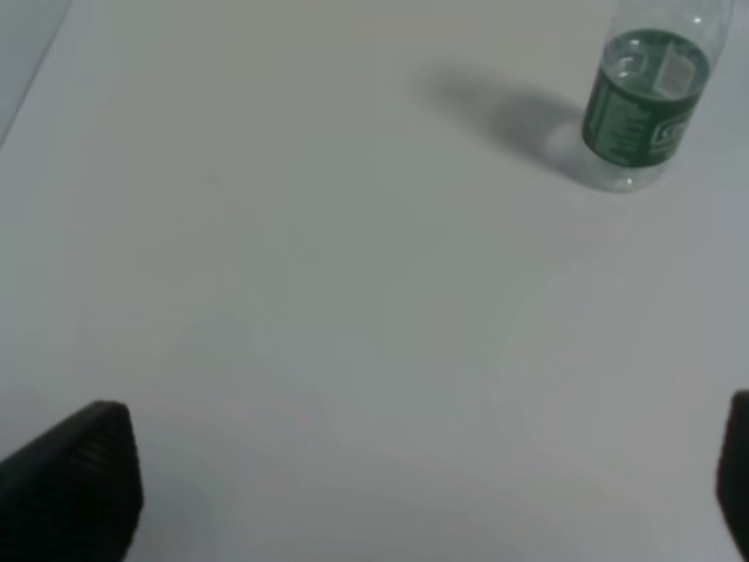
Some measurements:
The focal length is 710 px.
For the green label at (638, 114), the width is 2.2 inches.
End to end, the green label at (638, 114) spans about 3.2 inches.
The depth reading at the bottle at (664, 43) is 14.8 inches.
